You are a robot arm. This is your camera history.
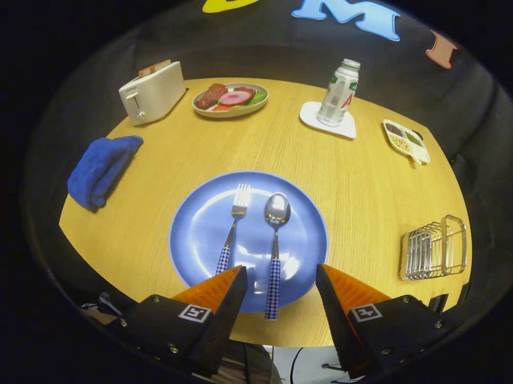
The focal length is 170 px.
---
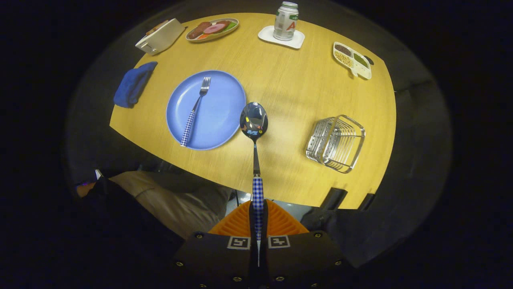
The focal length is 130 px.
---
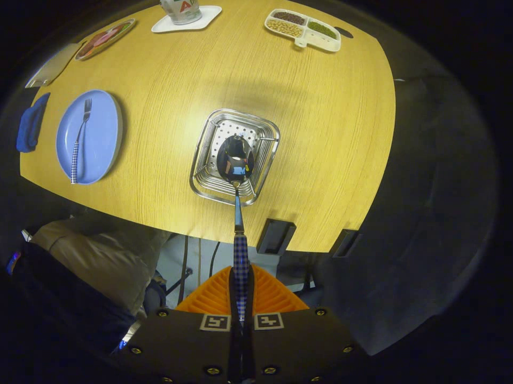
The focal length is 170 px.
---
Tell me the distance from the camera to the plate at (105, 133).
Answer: Around 208 mm
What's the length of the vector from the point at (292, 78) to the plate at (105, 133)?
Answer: Around 340 mm
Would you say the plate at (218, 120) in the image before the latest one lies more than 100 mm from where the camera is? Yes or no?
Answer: Yes
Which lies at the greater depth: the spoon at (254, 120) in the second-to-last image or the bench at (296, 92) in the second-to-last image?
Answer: The bench
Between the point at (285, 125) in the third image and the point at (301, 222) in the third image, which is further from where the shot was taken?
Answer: The point at (301, 222) in the third image
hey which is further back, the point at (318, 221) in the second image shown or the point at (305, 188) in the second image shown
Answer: The point at (318, 221) in the second image shown
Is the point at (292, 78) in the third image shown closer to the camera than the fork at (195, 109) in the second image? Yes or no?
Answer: Yes
